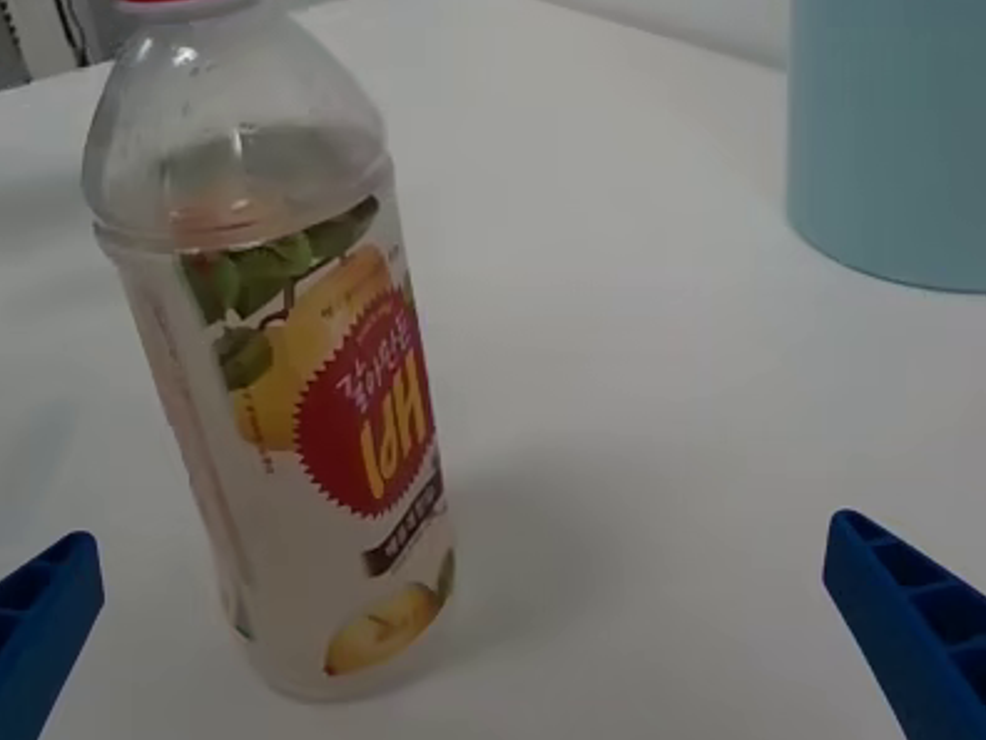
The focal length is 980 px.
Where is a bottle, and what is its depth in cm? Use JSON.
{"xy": [250, 213], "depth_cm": 19.2}
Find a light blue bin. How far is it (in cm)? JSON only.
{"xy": [927, 98], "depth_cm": 36.1}
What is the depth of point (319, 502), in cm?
23.0
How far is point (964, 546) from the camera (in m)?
0.283
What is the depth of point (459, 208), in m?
0.513
